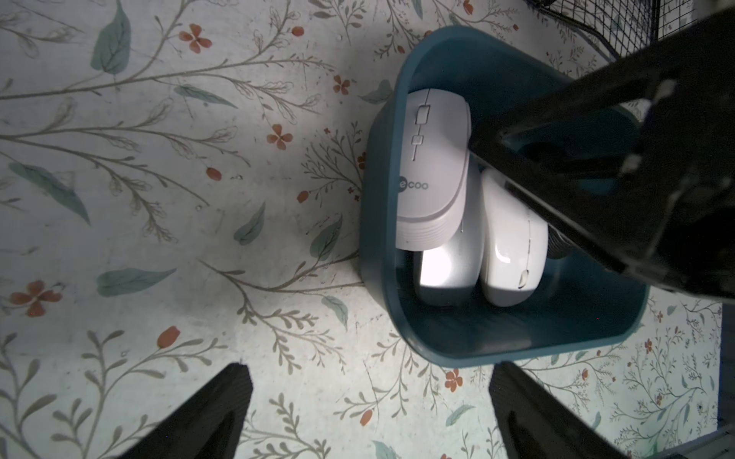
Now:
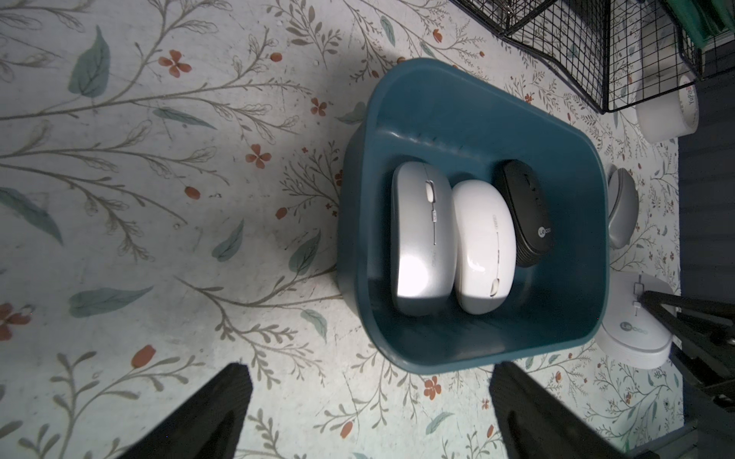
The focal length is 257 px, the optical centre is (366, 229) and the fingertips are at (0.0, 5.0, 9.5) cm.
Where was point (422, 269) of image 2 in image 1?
[447, 258]
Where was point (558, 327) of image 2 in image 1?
[587, 324]
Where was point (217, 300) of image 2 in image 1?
[239, 284]
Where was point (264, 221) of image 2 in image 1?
[285, 204]
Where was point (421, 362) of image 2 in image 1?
[444, 354]
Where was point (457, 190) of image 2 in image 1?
[486, 175]
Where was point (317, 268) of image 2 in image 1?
[339, 254]
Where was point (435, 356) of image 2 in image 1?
[457, 348]
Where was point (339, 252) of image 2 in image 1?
[361, 238]
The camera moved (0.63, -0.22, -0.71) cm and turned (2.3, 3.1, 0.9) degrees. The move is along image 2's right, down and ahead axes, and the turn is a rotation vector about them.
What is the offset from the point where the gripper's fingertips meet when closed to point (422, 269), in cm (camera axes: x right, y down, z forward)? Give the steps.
Match in image 1: (447, 258)
Lens distortion: small
Corrected for the turn = (447, 258) rotated by (-2.3, -3.1, -0.9) degrees = (433, 267)
Parallax in x = 433 - 422 = 11 px
Pixels from centre = 433 - 366 = 67 px
Depth = (focal length × move right - pixels from centre × move ahead) / parallax = (257 × 0.63 - 67 × (-0.71)) / 11 = (161.91 - (-47.57)) / 11 = 209.48 / 11 = 19.0 cm
Right of the camera ≈ 4.2 cm
Down from the camera ≈ 2.8 cm
Offset = (right, down, depth) - fingertips = (4.2, 2.8, 19.0) - (0.0, 5.0, 9.5) = (4.2, -2.2, 9.5) cm
Between the fingers? no
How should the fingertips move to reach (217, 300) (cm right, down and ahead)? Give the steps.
Match in image 1: (239, 284)
Lens distortion: small
Corrected for the turn = (239, 284) rotated by (-2.3, -3.1, -0.9) degrees = (221, 299)
Parallax in x = 221 - 217 = 4 px, too small to triangulate
Depth ≈ 15.1 cm
Right of the camera ≈ -8.7 cm
Down from the camera ≈ 3.9 cm
Offset = (right, down, depth) - fingertips = (-8.7, 3.9, 15.1) - (0.0, 5.0, 9.5) = (-8.7, -1.1, 5.6) cm
Between the fingers? no
